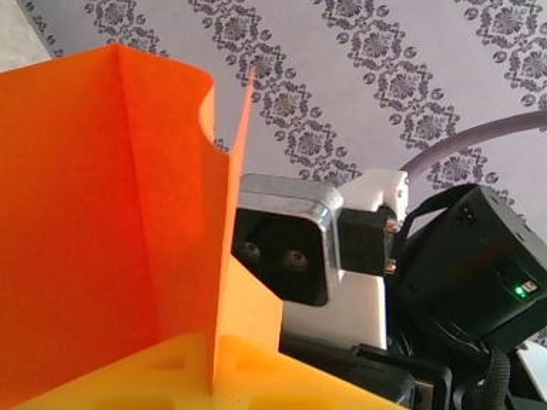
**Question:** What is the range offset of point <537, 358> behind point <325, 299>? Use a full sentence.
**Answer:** Point <537, 358> is farther from the camera than point <325, 299> by 13.8 cm.

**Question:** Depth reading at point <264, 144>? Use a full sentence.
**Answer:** In this image, the depth of point <264, 144> is roughly 73.7 cm.

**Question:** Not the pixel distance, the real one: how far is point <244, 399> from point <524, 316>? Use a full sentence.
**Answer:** A straight line from point <244, 399> to point <524, 316> would be 20.6 cm long.

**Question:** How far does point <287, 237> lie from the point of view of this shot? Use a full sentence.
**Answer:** Point <287, 237> has a depth from the camera of 18.2 cm.

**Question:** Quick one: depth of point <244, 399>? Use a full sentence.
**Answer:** From the look of it, point <244, 399> is 7.2 cm from the camera.

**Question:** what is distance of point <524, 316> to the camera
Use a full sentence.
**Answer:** The distance between the lens and point <524, 316> is 24.7 cm.

